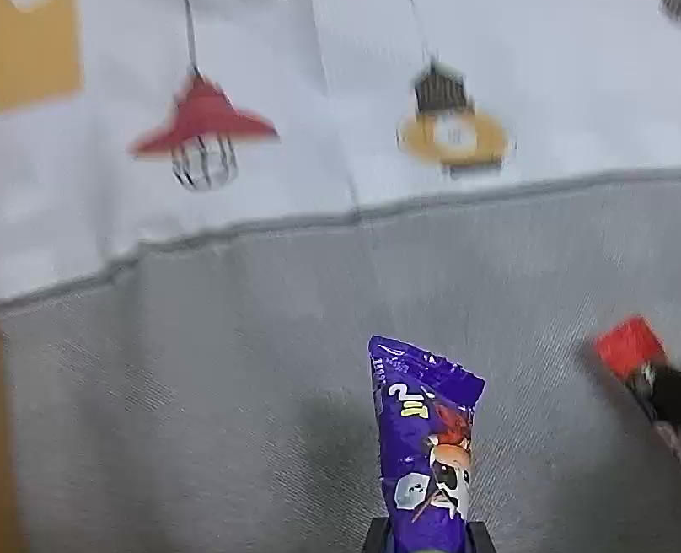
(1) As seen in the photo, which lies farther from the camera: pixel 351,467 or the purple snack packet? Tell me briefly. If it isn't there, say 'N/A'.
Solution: Farther: pixel 351,467
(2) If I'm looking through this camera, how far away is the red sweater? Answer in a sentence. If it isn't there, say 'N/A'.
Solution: N/A
